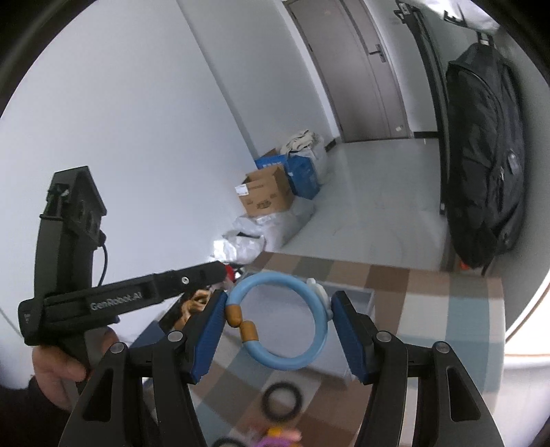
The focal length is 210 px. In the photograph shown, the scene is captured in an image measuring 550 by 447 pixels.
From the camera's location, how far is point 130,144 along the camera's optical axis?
72.1 centimetres

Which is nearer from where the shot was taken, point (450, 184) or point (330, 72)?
point (450, 184)

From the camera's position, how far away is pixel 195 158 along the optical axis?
3.306 feet

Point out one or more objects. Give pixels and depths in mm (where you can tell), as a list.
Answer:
- grey tray [357,295]: 214 mm
- pale ornament [318,290]: 117 mm
- checked cloth [429,309]: 203 mm
- light blue bangle [280,319]

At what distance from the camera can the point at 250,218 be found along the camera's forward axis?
121.8 centimetres

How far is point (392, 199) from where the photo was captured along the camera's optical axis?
3.593ft

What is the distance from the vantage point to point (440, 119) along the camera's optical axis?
0.550 m

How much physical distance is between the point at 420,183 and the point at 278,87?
1338mm

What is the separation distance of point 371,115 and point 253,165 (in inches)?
60.00

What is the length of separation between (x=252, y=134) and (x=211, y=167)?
0.435m

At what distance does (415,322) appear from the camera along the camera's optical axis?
0.201 metres

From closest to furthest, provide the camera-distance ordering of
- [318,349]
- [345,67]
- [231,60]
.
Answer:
[318,349]
[231,60]
[345,67]

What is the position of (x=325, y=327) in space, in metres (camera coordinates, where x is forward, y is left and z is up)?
(0.104, -0.023, -0.047)

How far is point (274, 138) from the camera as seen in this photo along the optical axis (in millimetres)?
1489

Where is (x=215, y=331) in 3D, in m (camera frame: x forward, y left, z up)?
(0.090, 0.031, -0.044)

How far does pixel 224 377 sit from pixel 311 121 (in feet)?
7.061

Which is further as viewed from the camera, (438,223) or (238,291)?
(438,223)

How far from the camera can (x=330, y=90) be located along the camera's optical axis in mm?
1894
